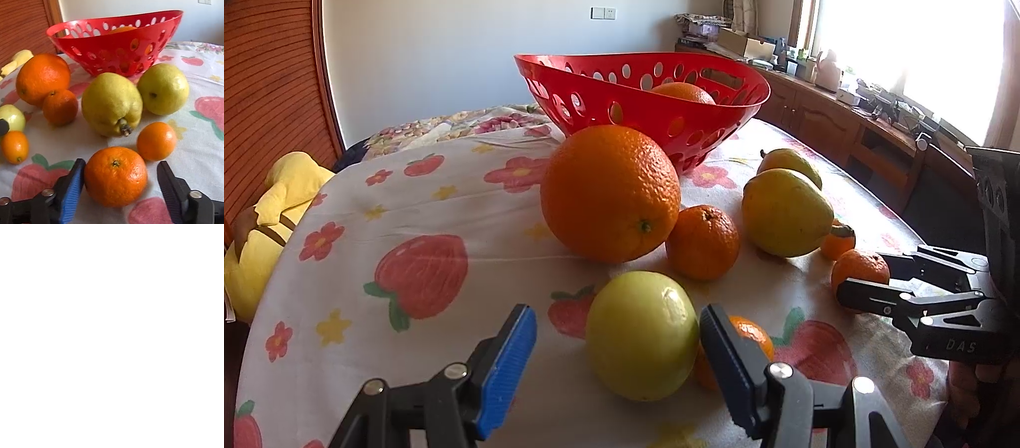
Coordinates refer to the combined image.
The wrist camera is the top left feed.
Find the depth of the mandarin located at [115, 176]. (Unit: mm) -> Roughly 95 mm.
teleop here, will the mandarin located at [115, 176] fit between the pads at 100 mm open? -> Yes
What's the spatial distance between the mandarin located at [115, 176] and the small oval orange fruit located at [15, 146]? (Unit: mm) -> About 116 mm, straight-line.
